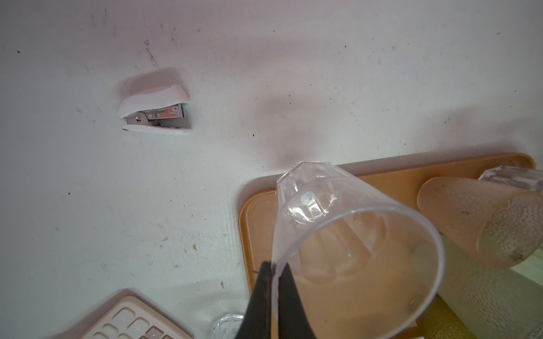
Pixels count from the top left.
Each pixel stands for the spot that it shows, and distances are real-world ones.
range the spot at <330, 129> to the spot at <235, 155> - 10.8 cm
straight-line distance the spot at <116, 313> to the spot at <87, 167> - 16.7 cm
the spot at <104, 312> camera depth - 24.3 cm
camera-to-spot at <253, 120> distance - 20.0 cm
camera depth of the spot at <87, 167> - 19.5 cm
